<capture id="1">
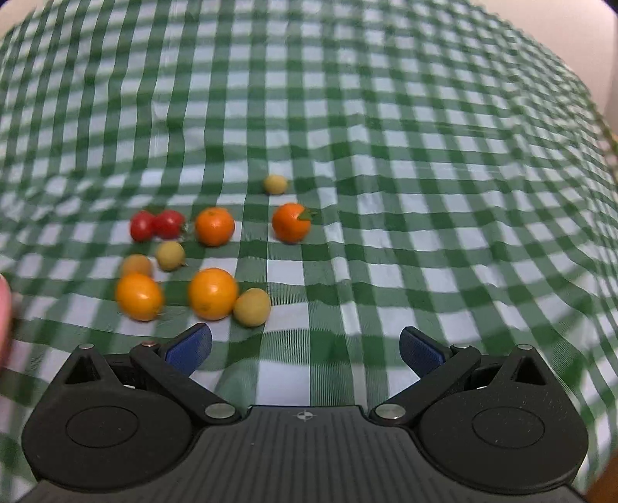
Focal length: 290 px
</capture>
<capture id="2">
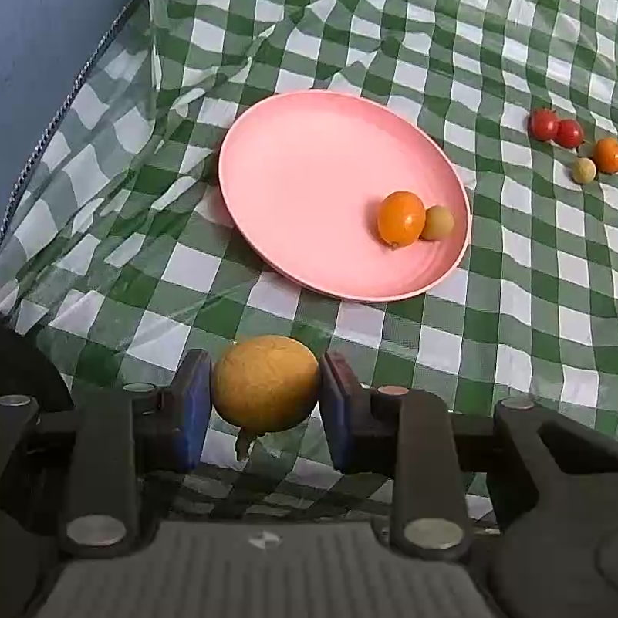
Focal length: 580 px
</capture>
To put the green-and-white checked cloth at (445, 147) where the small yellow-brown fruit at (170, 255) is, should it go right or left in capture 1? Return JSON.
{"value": "left"}

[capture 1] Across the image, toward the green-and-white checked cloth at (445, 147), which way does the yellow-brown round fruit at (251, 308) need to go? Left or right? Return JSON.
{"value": "right"}

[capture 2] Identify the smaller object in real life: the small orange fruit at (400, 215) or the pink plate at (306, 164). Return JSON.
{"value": "small orange fruit"}

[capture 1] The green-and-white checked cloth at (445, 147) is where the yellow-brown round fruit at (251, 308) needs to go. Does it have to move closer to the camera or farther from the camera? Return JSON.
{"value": "farther"}

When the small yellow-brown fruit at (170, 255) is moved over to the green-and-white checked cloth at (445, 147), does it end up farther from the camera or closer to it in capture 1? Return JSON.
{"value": "farther"}

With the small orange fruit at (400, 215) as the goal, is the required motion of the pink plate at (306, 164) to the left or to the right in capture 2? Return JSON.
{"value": "right"}

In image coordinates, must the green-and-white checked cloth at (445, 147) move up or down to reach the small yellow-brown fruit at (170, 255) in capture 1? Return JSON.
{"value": "down"}

